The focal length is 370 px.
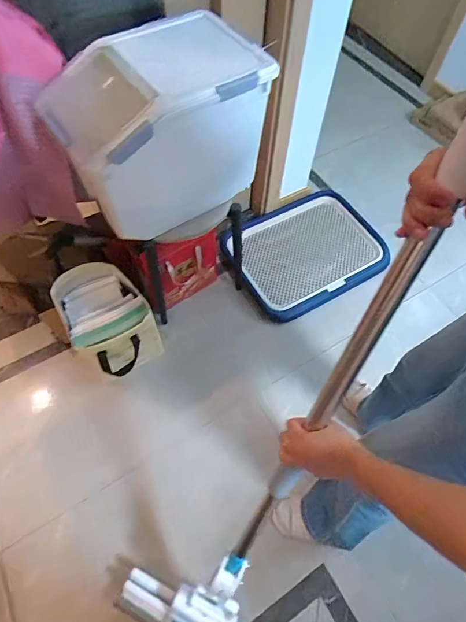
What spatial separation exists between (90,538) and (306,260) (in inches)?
44.36

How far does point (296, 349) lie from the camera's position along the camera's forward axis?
130.2 cm

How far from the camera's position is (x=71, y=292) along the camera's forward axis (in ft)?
3.571

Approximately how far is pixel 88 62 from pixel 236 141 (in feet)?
1.114

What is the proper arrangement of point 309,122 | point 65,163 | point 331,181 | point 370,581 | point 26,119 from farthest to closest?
point 331,181 → point 309,122 → point 370,581 → point 65,163 → point 26,119

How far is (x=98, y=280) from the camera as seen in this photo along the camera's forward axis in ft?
3.644

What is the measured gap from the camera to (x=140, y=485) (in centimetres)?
112.0

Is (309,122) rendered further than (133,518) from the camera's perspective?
Yes

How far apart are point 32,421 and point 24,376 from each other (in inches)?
7.40

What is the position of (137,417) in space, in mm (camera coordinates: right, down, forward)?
(-294, 327, 1177)

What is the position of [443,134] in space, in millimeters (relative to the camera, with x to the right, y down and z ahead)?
(946, -791, 1632)

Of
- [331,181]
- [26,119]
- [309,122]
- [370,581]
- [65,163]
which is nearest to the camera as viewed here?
[26,119]

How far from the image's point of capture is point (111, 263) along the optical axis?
1.115 m

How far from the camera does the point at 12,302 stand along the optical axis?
3.837ft

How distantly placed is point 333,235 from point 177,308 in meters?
0.685

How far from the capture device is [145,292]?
4.033 ft

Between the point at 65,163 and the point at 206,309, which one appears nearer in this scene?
the point at 65,163

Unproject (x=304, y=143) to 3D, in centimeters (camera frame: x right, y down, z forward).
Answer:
(26.7, -62.2, 135.2)

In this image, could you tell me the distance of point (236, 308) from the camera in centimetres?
140.8

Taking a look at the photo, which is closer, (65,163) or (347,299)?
(65,163)

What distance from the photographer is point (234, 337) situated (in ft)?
4.313

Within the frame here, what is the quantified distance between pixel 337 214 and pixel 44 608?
1.557 m

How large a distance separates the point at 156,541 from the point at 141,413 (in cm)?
34.9
